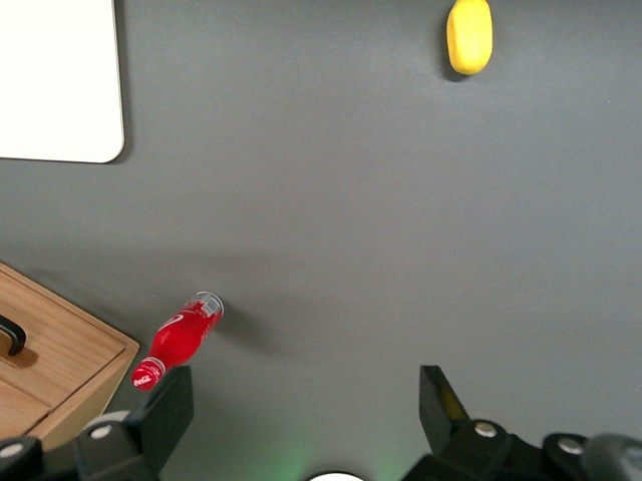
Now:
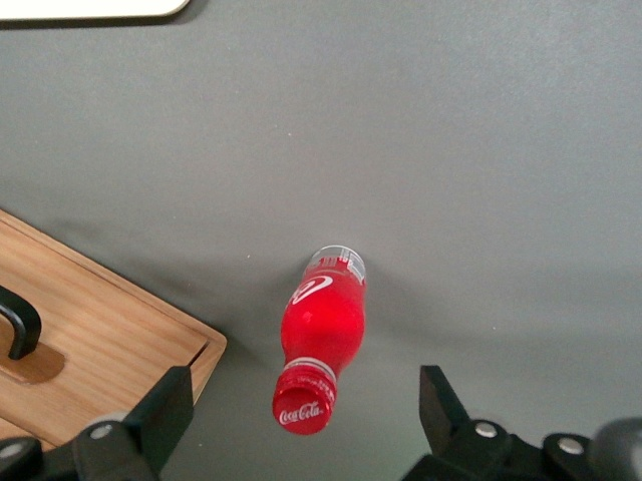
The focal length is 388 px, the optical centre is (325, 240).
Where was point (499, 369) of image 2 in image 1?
[305, 368]
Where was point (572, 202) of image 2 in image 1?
[337, 275]
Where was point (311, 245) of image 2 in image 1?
[191, 291]
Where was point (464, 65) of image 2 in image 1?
[273, 198]
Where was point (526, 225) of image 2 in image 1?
[313, 286]
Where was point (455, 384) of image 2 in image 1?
[280, 376]
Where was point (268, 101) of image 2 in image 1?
[164, 210]
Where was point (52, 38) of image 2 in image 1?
[37, 166]
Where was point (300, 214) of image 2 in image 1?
[184, 273]
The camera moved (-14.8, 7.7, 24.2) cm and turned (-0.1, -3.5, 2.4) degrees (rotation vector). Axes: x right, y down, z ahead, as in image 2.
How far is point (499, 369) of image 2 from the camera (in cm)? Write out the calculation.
Match in image 1: (305, 368)
Lens distortion: small
With the camera's turn undone = (305, 368) rotated by (0.1, 3.5, -2.4) degrees = (334, 367)
Shift in x = 334 - 499 = -165 px
Pixels from centre = 334 - 325 = 9 px
Depth = (focal length * move right - pixels from centre * move ahead) / shift = (388 * (-14.8) - 9 * 24.2) / (-165) = (-5742.4 - 217.8) / (-165) = -5960.2 / (-165) = 36.1 cm
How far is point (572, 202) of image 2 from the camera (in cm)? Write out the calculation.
Match in image 1: (337, 275)
Lens distortion: small
With the camera's turn undone = (337, 275) rotated by (0.1, 3.5, -2.4) degrees = (362, 273)
Shift in x = 362 - 572 = -210 px
Pixels from centre = 362 - 325 = 37 px
Depth = (focal length * move right - pixels from centre * move ahead) / shift = (388 * (-14.8) - 37 * 24.2) / (-210) = (-5742.4 - 895.4) / (-210) = -6637.8 / (-210) = 31.6 cm
